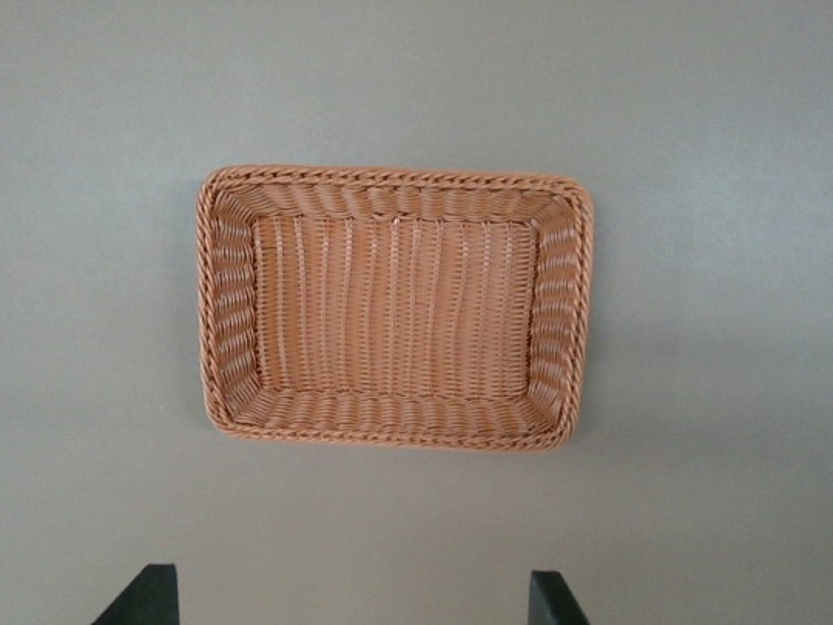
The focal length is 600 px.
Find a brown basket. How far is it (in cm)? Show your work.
Pixel: (389, 307)
Edge pixels: (201, 301), (586, 314)
Size in the image = √((586 - 201)² + (314 - 301)²) = 385 px
Physical size ≈ 34.2 cm
Distance from the camera = focal length · physical size / size in the image = 600 · 34.2 / 385 = 53.3 cm
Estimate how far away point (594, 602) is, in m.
0.640
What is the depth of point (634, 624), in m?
0.642
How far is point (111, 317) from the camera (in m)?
0.602
